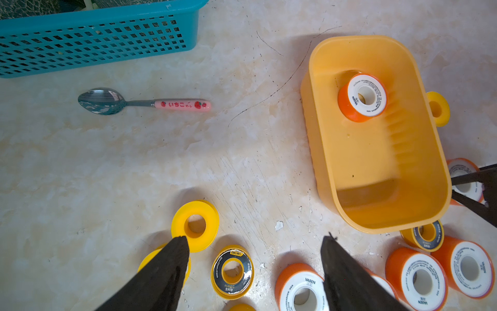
<question>Suppose a sheet of paper hides the photo's left half. Would most of the orange spool near (415, 273) be hidden?</question>
<answer>No.</answer>
<question>If you push the orange spool near (415, 273) sideways from its right side, as seen from the camera, does it move away from the gripper or toward the gripper?</question>
<answer>Toward the gripper.</answer>
<question>Turn the image a quarter turn counterclockwise. Which of the orange spool near (415, 273) or the plain yellow spool near (201, 207) would then be further left?</question>
<answer>The plain yellow spool.</answer>
